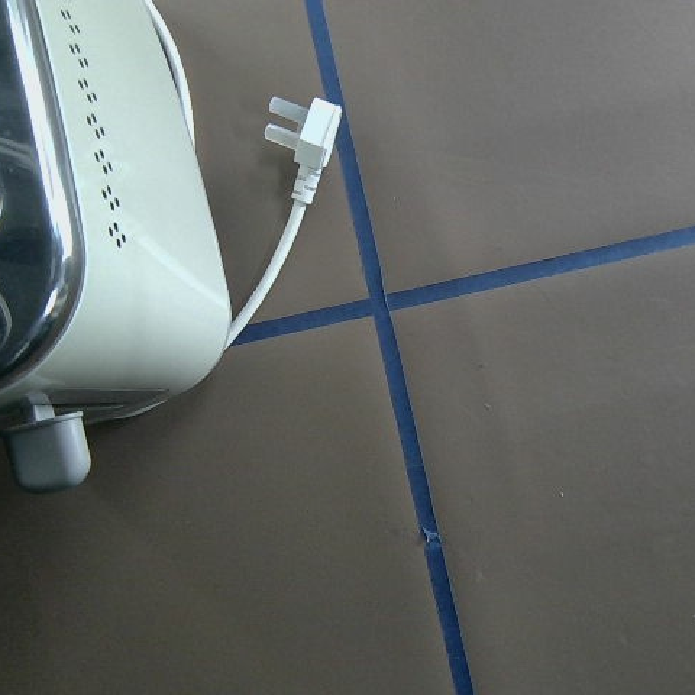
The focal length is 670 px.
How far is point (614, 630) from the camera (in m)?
0.372
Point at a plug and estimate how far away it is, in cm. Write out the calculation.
Location: (313, 138)
Edges: (270, 141), (329, 156)
Size in the image = sqrt((329 - 270)^2 + (156 - 141)^2) = 61 px
Physical size ≈ 3.4 cm
Depth = focal length * physical size / size in the image = 670 * 3.4 / 61 = 37.3 cm
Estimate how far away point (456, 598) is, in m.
0.375
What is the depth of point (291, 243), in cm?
38.0
